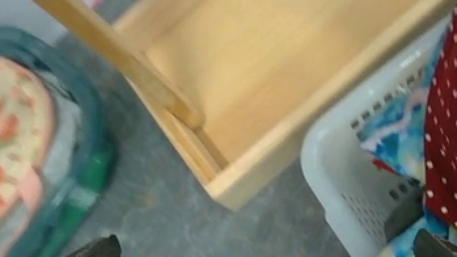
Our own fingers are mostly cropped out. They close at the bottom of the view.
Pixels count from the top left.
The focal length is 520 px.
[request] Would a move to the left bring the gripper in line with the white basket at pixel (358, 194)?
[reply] No
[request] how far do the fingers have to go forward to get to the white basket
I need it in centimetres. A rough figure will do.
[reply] ~17 centimeters
